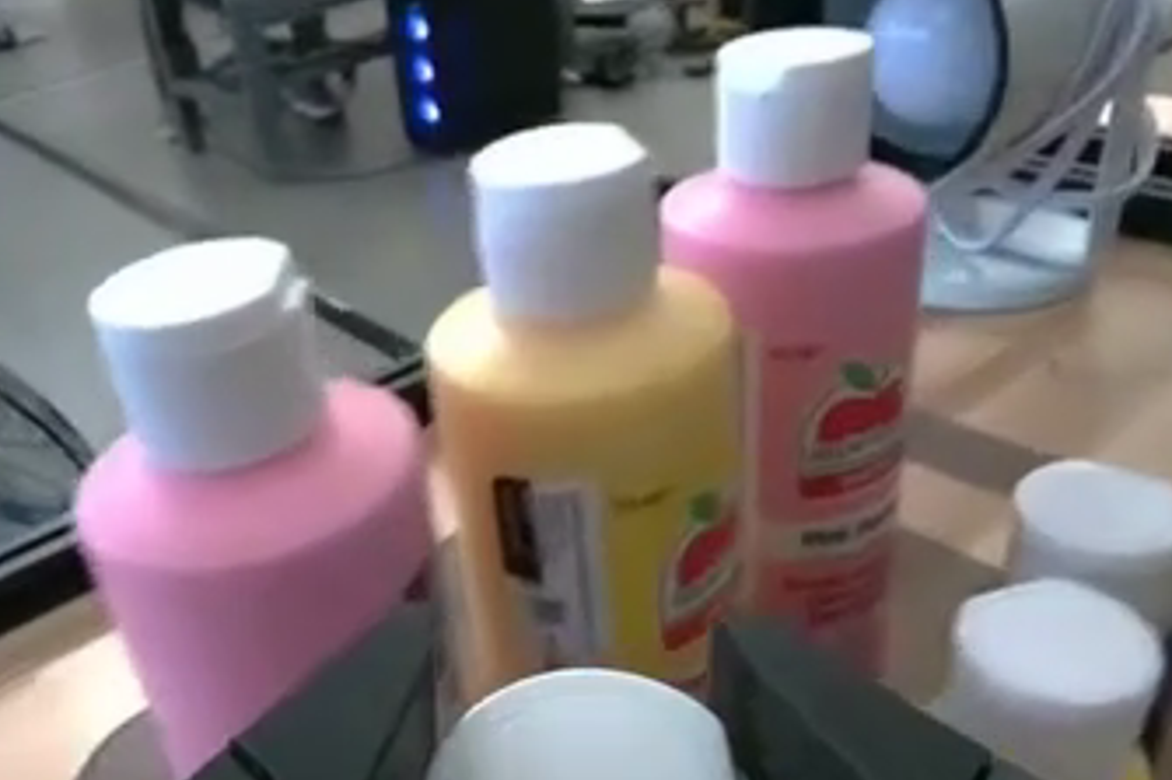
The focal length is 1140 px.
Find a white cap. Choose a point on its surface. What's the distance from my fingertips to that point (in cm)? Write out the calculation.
Where the fingertips would meet: pixel (567, 676), depth: about 11.0 cm
White cap: pixel (201, 313), depth: about 13.4 cm
Ahead = object depth - fingertip depth = 13.4 - 11.0 = 2.4 cm
Right of the fingertips: about -4.1 cm
Down from the fingertips: about -3.9 cm
Distance = sqrt(ahead^2 + right^2 + down^2) = sqrt(2.4^2 + (-4.1)^2 + (-3.9)^2) = 6.1 cm
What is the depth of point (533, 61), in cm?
358.0
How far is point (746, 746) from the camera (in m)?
0.087
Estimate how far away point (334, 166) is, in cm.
357.3
